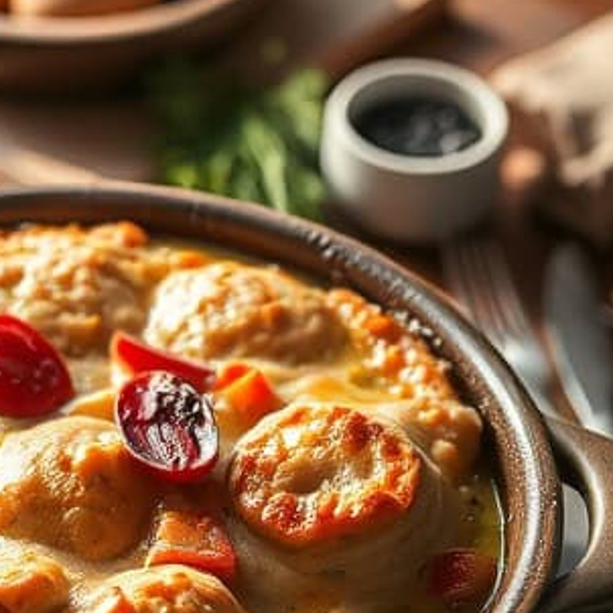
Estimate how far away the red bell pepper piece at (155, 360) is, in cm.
184.2
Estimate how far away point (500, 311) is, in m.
2.279
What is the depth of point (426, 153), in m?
2.355
